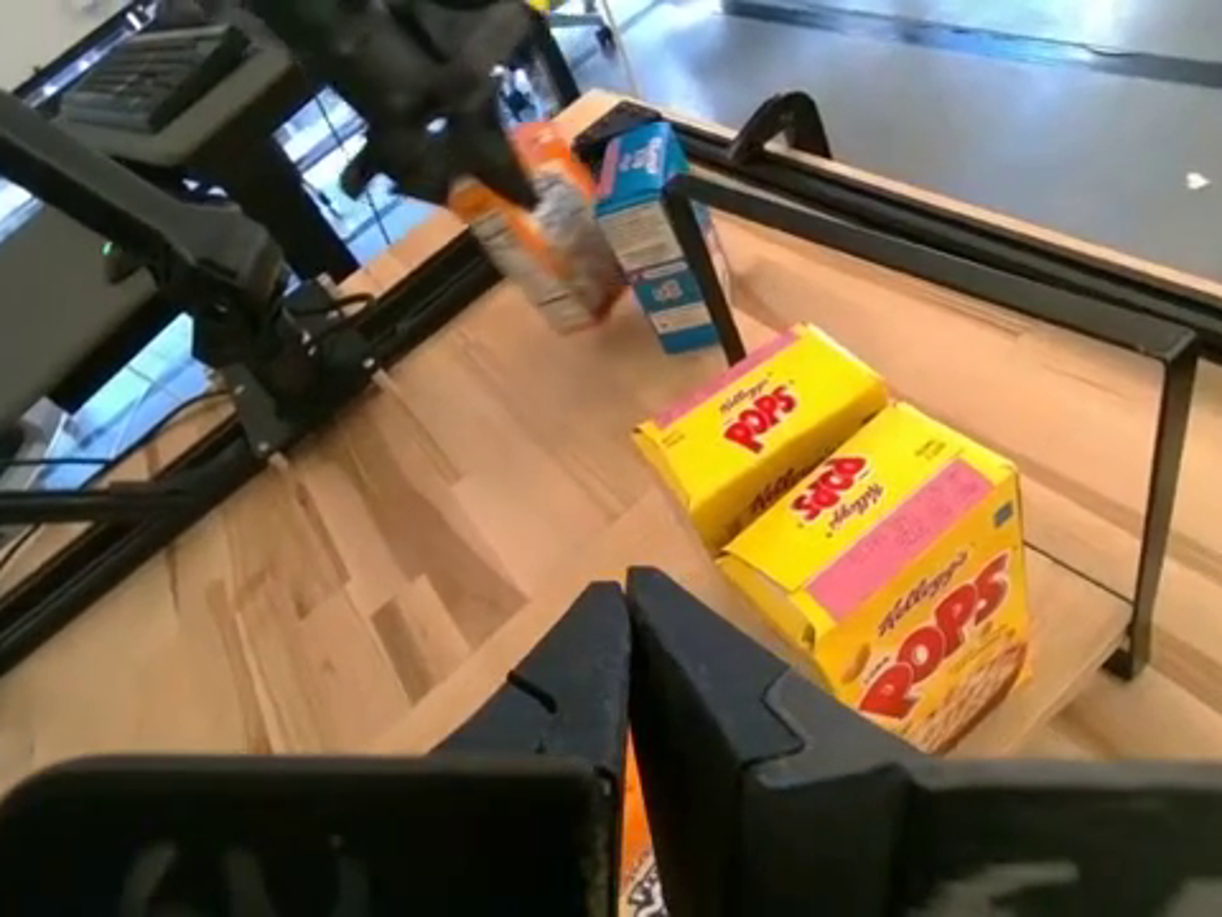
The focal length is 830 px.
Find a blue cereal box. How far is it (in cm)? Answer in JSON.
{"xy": [645, 161], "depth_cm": 48.2}
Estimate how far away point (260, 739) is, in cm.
50.4
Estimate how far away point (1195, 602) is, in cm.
32.9
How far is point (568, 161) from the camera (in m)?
0.527
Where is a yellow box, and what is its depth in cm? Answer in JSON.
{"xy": [877, 564], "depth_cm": 21.3}
